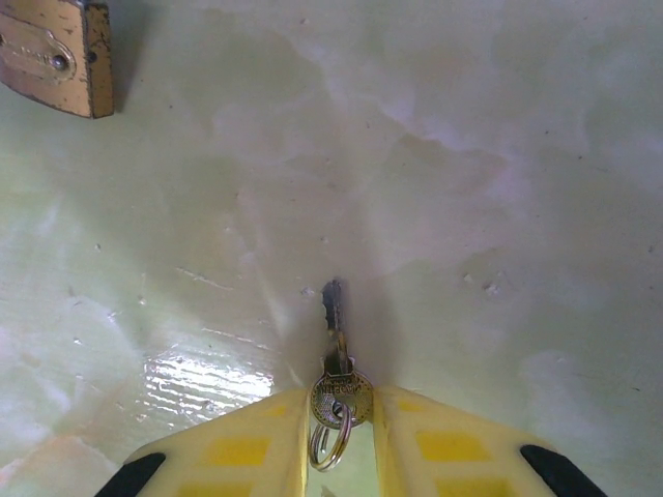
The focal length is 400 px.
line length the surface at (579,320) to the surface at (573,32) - 6.3 cm
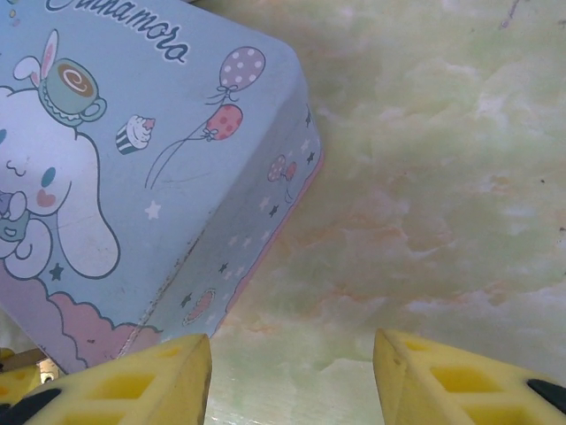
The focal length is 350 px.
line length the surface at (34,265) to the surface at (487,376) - 14.0 cm
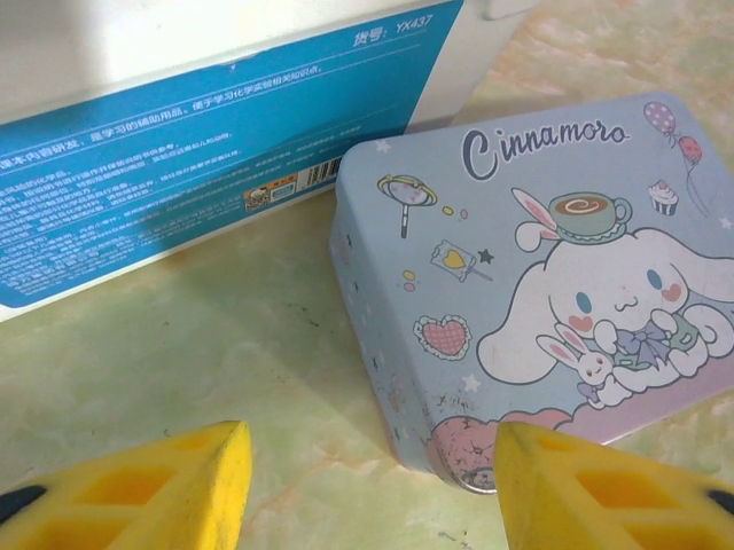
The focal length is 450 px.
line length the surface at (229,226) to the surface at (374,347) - 9.0 cm
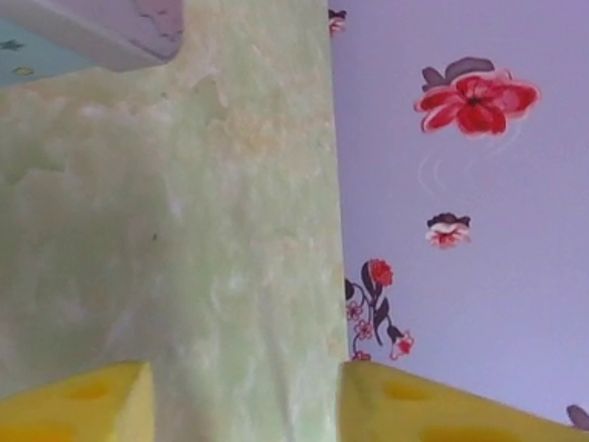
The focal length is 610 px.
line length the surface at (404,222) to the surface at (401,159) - 6.8 cm
